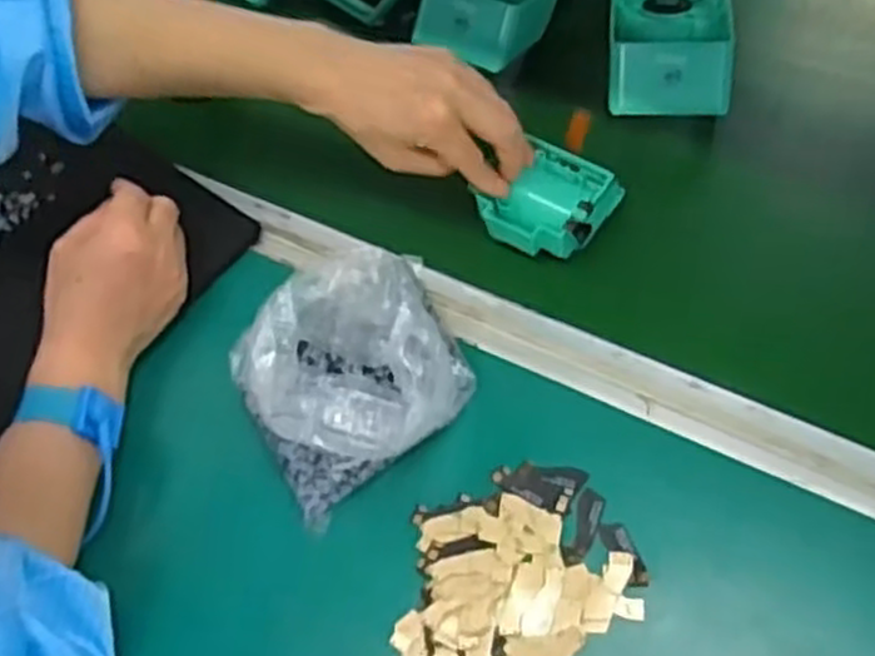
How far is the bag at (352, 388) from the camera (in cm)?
51.8
